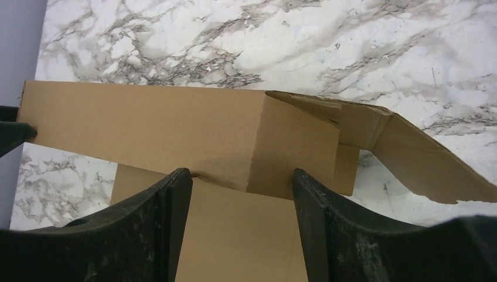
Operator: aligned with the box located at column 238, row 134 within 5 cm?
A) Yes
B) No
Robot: A
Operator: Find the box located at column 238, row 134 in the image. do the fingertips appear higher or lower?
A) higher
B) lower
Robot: B
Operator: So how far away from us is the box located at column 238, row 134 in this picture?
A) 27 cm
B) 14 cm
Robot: B
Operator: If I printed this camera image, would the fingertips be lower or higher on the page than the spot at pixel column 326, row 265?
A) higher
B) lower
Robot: A
